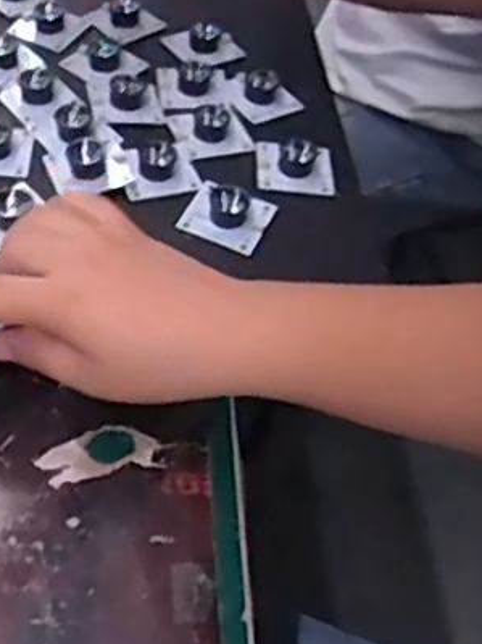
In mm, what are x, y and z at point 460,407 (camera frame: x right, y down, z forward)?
(91, 35, 389)

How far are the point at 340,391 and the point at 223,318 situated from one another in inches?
2.31

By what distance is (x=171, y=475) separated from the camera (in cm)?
40.2

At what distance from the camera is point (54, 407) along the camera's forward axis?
0.42m

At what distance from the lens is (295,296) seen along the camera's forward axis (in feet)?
1.27

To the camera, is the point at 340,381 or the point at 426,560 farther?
the point at 426,560

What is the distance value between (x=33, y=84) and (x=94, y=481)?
0.27m

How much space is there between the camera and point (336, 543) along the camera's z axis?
104.1cm

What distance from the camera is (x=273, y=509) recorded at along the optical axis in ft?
3.40

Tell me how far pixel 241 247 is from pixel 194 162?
0.07 m

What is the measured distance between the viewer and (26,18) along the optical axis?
0.61m

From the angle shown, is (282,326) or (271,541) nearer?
(282,326)

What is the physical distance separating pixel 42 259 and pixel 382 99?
65.3 centimetres

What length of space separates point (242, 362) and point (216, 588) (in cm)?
9.3

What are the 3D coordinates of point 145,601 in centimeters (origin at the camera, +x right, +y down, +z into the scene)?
(-3.8, 11.1, 36.2)

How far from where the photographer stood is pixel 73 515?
1.249 ft

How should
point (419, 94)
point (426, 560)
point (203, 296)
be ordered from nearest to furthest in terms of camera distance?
point (203, 296), point (419, 94), point (426, 560)

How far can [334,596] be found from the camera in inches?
41.32

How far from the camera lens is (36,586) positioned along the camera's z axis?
35.8cm

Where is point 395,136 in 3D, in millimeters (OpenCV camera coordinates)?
(159, -193, 943)

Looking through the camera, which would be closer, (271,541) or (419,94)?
(419,94)

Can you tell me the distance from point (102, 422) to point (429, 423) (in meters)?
0.14

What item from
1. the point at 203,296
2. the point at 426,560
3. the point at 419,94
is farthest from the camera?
the point at 426,560
